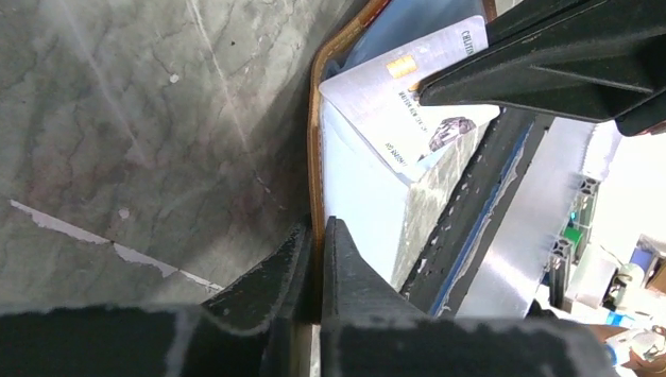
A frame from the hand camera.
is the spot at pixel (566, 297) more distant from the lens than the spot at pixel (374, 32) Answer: yes
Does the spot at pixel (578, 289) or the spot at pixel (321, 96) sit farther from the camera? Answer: the spot at pixel (578, 289)
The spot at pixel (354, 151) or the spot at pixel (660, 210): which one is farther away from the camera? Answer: the spot at pixel (660, 210)
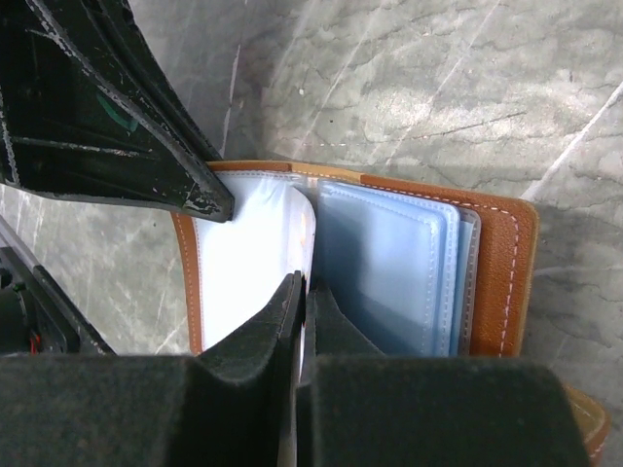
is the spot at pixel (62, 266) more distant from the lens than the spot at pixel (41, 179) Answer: yes
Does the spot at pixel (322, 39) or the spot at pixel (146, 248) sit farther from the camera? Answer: the spot at pixel (146, 248)
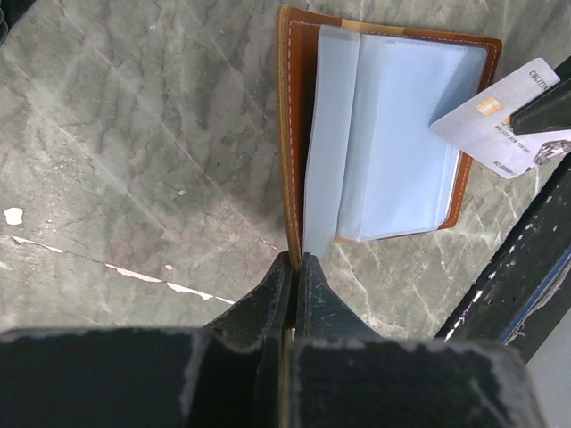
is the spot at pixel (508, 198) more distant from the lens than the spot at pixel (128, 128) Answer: yes
